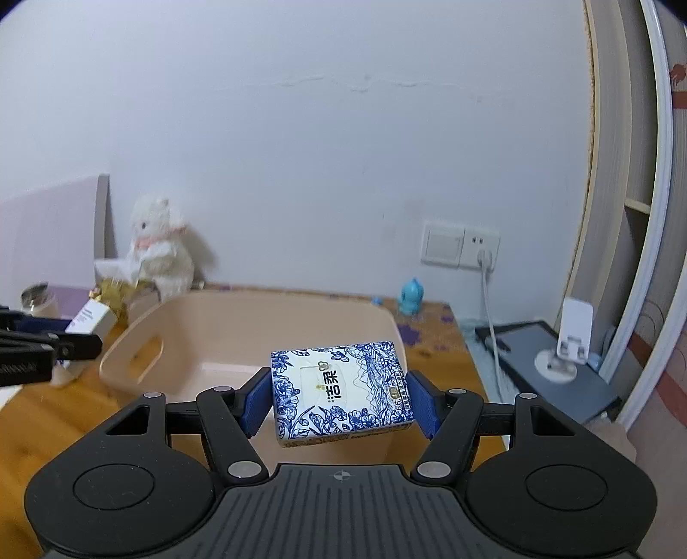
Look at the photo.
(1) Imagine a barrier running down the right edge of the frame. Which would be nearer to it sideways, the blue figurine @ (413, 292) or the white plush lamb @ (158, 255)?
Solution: the blue figurine
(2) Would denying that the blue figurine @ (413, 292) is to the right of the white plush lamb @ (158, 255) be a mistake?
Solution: yes
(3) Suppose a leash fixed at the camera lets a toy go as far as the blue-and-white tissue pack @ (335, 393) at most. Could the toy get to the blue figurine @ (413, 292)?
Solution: no
